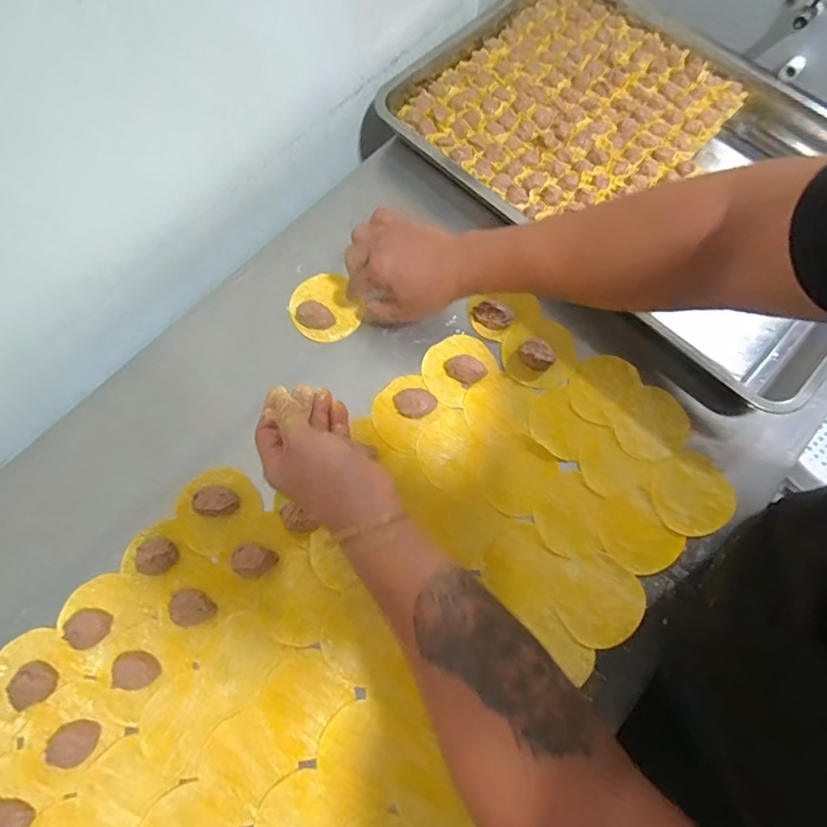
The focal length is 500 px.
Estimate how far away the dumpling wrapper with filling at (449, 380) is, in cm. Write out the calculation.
Edge pixels: (483, 342), (432, 393)
Physical size: about 7.8 cm
Apparent size = sqrt((483 - 432)^2 + (393 - 342)^2) = 72 px
Distance from the camera = focal length * physical size / apparent size = 500 * 7.8 / 72 = 54.2 cm
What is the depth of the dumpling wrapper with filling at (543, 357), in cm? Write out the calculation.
Edge pixels: (500, 353), (576, 354)
Physical size: about 8.5 cm
Apparent size = sqrt((576 - 500)^2 + (354 - 353)^2) = 76 px
Distance from the camera = focal length * physical size / apparent size = 500 * 8.5 / 76 = 55.9 cm
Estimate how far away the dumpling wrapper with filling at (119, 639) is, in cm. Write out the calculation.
Edge pixels: (72, 657), (157, 600)
Physical size: about 9.6 cm
Apparent size = sqrt((157 - 72)^2 + (657 - 600)^2) = 102 px
Distance from the camera = focal length * physical size / apparent size = 500 * 9.6 / 102 = 47.1 cm
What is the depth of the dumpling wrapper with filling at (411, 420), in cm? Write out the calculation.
Edge pixels: (380, 438), (432, 392)
Physical size: about 7.4 cm
Apparent size = sqrt((432 - 380)^2 + (438 - 392)^2) = 69 px
Distance from the camera = focal length * physical size / apparent size = 500 * 7.4 / 69 = 53.6 cm
